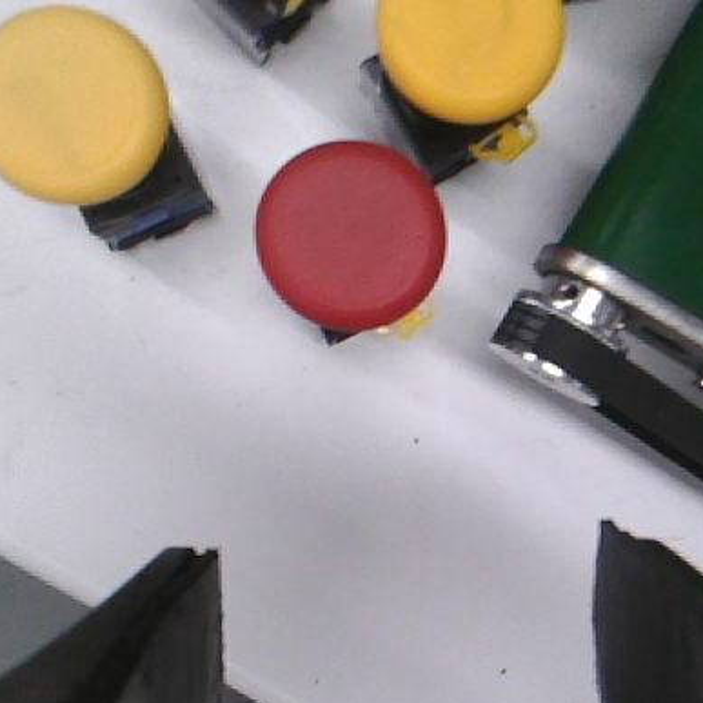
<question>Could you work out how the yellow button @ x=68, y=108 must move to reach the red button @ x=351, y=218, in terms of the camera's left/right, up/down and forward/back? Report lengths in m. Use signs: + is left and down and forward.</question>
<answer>(-0.054, 0.020, 0.004)</answer>
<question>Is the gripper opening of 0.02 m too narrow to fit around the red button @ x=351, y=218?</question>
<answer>yes</answer>
